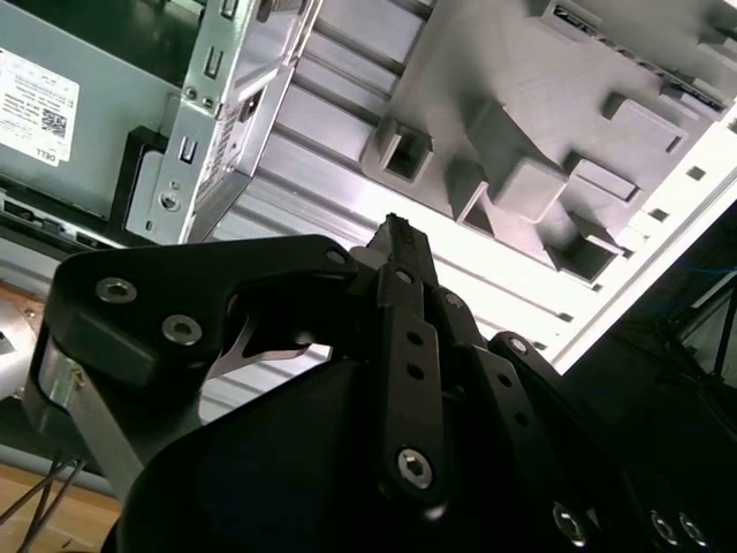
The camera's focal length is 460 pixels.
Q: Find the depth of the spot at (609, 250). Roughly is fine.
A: 34 centimetres
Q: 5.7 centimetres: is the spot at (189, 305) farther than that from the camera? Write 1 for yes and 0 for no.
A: 1
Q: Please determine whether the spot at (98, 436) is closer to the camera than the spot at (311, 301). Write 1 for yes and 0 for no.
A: 1
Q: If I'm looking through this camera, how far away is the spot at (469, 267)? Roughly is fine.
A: 41 centimetres
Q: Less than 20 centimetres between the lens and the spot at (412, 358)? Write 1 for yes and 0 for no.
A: 1
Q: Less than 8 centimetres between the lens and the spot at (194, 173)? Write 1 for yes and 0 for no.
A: 0
